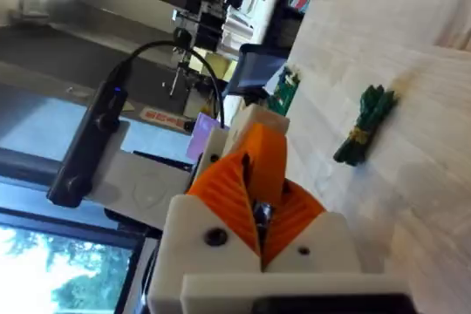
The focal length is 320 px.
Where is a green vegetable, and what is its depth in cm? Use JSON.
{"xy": [366, 126], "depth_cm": 37.0}
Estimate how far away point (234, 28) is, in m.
2.416
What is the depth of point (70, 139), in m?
3.479
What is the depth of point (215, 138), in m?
0.278
